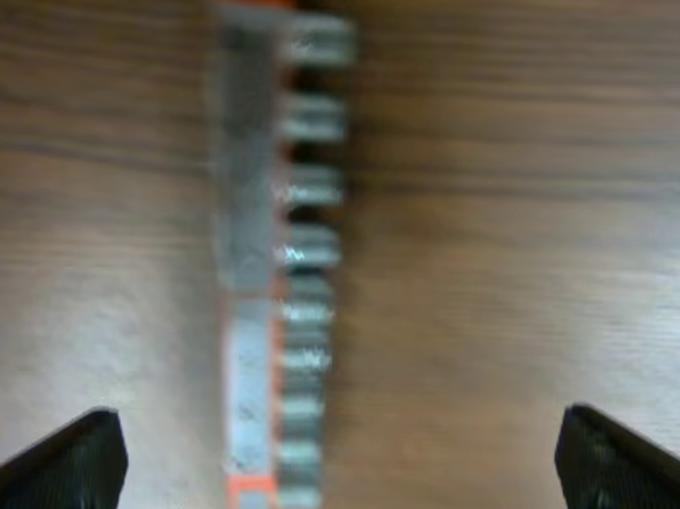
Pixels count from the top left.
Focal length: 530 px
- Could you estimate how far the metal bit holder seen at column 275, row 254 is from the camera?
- 0.098 m.
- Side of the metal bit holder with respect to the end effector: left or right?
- Left.
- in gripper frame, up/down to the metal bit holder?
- Up: 0.028 m.
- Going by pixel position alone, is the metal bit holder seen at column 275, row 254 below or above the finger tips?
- Above.
